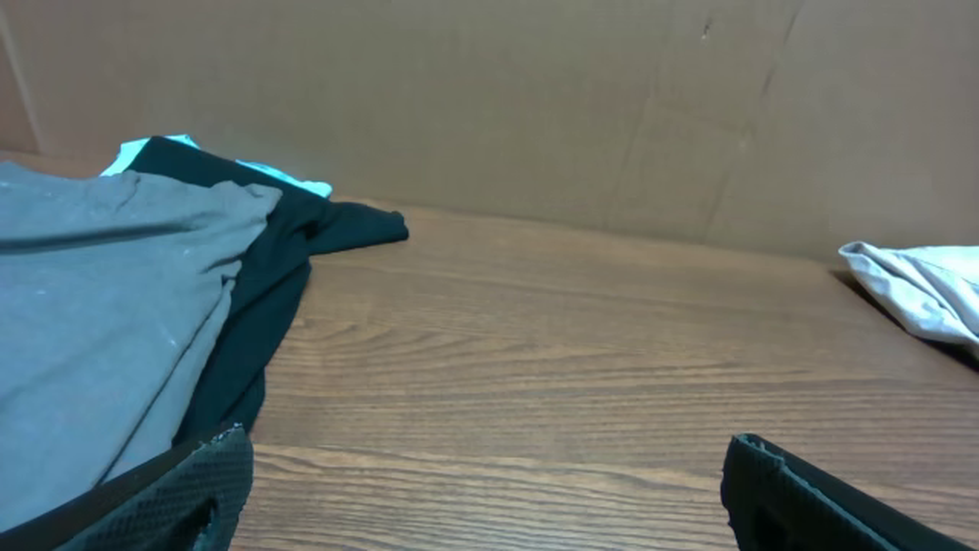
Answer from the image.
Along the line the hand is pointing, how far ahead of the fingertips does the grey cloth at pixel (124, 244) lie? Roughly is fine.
27 cm.

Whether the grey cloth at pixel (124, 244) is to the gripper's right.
Nope.

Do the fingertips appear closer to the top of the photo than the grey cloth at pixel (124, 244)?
Nope.

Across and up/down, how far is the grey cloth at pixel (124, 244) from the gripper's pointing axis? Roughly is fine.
27 cm left and 7 cm down.

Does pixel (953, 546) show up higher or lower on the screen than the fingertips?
Lower.

